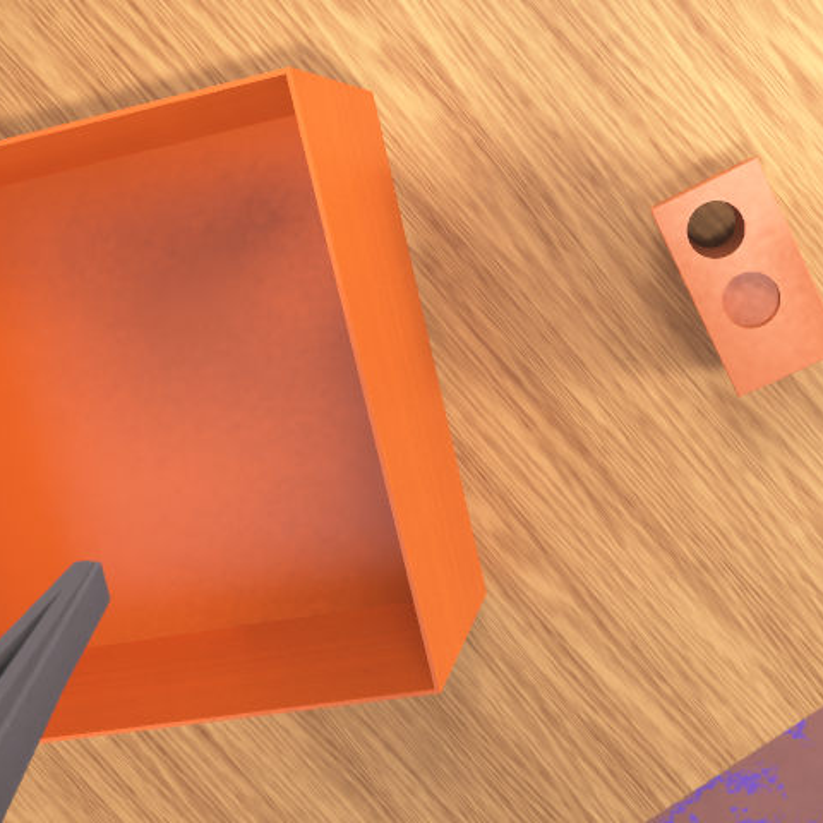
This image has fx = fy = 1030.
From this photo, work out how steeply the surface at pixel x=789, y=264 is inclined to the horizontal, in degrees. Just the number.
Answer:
0
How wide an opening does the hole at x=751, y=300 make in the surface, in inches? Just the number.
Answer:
1
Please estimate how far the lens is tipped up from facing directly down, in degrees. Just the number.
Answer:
19
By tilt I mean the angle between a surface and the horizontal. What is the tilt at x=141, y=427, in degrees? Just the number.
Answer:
0
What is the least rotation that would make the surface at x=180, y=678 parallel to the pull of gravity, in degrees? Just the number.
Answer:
0
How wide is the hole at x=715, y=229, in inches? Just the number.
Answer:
1
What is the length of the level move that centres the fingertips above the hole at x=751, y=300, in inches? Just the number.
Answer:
2
